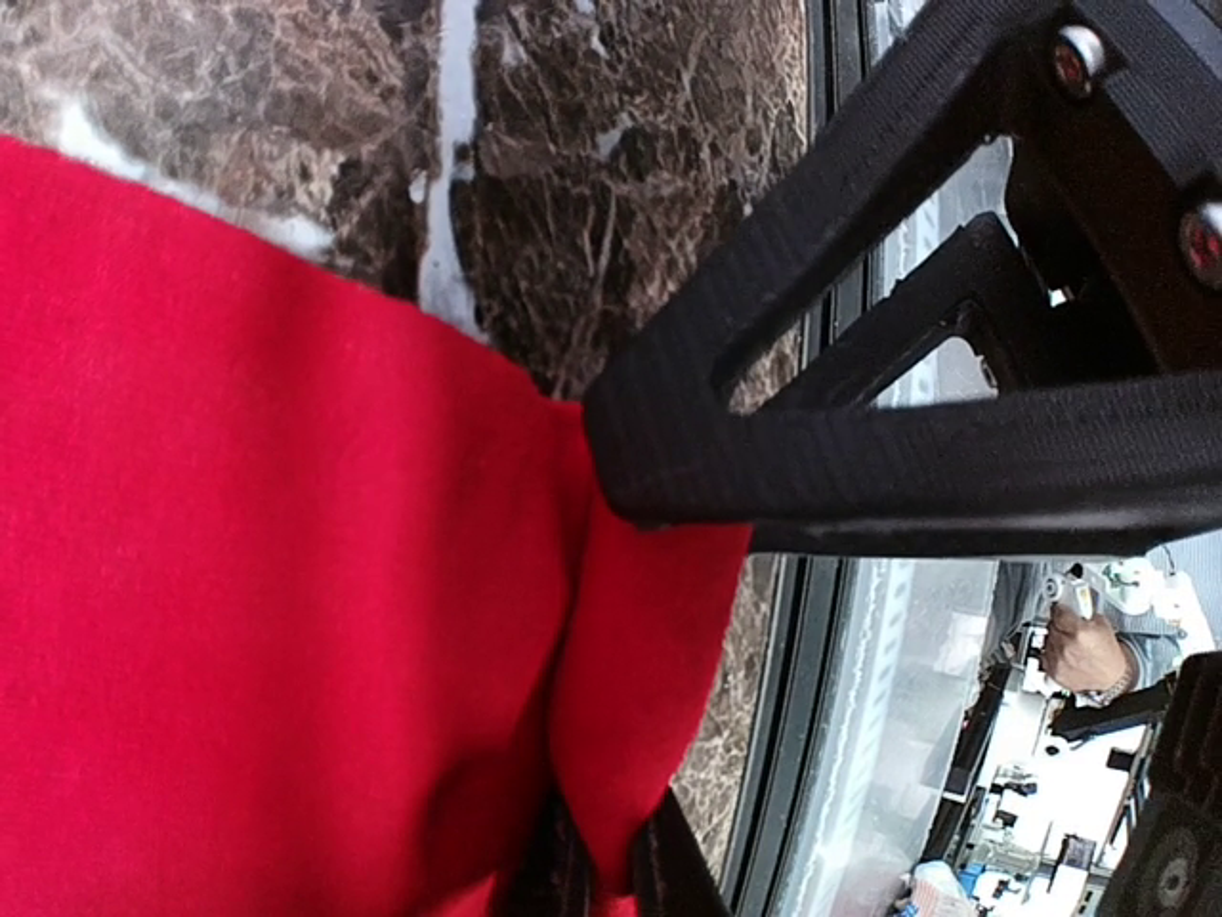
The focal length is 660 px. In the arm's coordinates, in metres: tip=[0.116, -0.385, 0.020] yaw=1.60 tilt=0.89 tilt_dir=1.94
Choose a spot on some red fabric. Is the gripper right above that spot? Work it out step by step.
Red fabric: pixel (329, 602)
Going straight down, the gripper lands at: (606, 801)
Error right in the image: about -0.038 m
Error up in the image: about 0.044 m
Image right, in the arm's axes = (cos(yaw), sin(yaw)) = (cos(1.60), sin(1.60)) = (-0.029, 1.000)
Image up, in the arm's axes = (-sin(yaw), cos(yaw)) = (-1.000, -0.029)
Move = error right * image right + error up * image up = -0.038 * (-0.029, 1.000) + 0.044 * (-1.000, -0.029) = (-0.043, -0.039) m
New position = tip + move = (0.116, -0.385) + (-0.043, -0.039) = (0.073, -0.424) m
Length of the move = sqrt((-0.043)^2 + (-0.039)^2) = 0.058 m
Lined up (within 0.02 m)? 0.058 >= 0.02, so no
